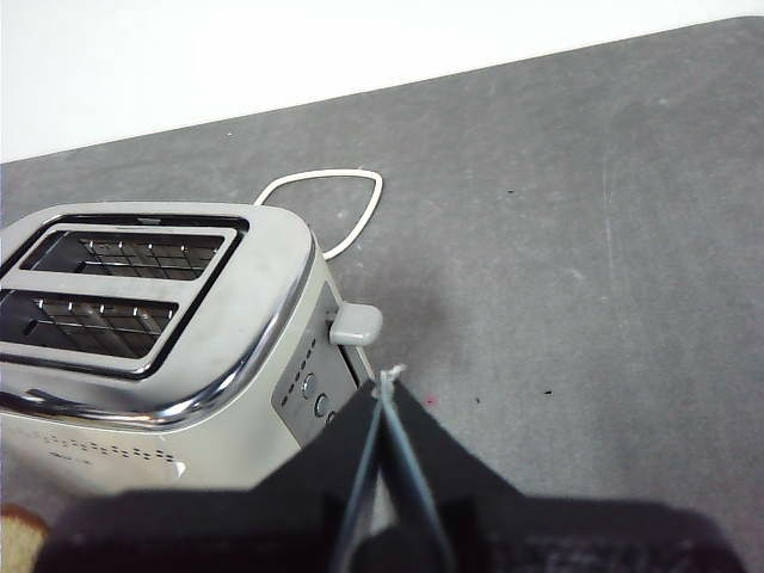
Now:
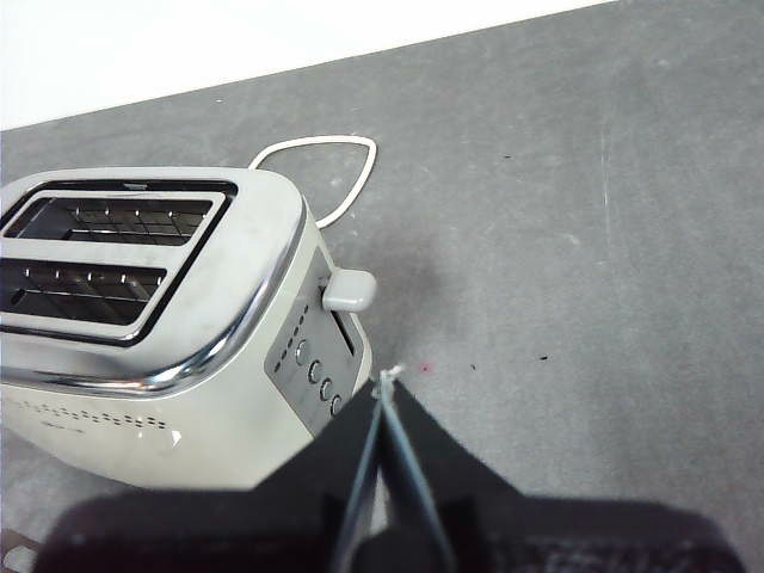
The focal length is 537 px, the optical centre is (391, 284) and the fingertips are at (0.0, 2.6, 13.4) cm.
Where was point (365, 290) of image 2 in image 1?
[372, 325]
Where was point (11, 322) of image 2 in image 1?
[22, 353]
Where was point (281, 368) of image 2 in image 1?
[288, 402]
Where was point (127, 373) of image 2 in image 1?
[137, 406]
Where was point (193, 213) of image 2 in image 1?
[205, 247]
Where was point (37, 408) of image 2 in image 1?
[46, 439]
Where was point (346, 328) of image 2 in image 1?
[352, 362]
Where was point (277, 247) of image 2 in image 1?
[287, 283]
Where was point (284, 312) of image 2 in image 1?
[292, 346]
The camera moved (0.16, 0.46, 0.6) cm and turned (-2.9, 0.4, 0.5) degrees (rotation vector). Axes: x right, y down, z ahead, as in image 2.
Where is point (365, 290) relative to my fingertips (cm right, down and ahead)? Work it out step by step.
Same point in image 1: (372, 325)
Lens distortion: small
Corrected for the turn = (372, 325) rotated by (2.9, -0.4, -0.5) degrees = (369, 298)
Shift in y = 298 - 290 = 8 px, too small to triangulate
Estimated depth ≈ 31.1 cm
Right of the camera = (x - centre x) × depth / focal length = (365 - 391) × 31.1 / 537 = -1.5 cm
Down from the camera = (y - centre y) × depth / focal length = (290 - 284) × 31.1 / 537 = 0.3 cm
From the fingertips = (right, down, depth) - fingertips = (-1.5, 0.3, 31.1) - (0.0, 2.6, 13.4) = (-1.5, -2.3, 17.7) cm
Is that point where the fingertips would close? no
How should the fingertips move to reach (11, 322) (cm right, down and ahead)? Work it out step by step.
Same point in image 1: (22, 353)
Lens distortion: small, but there's too little parallax to triangulate reliably
Estimated depth ≈ 27.8 cm
Right of the camera = (x - centre x) × depth / focal length = (11 - 391) × 27.8 / 537 = -19.7 cm
Down from the camera = (y - centre y) × depth / focal length = (322 - 284) × 27.8 / 537 = 2.0 cm
From the fingertips = (right, down, depth) - fingertips = (-19.7, 2.0, 27.8) - (0.0, 2.6, 13.4) = (-19.7, -0.6, 14.4) cm
Is that point where the fingertips would close? no
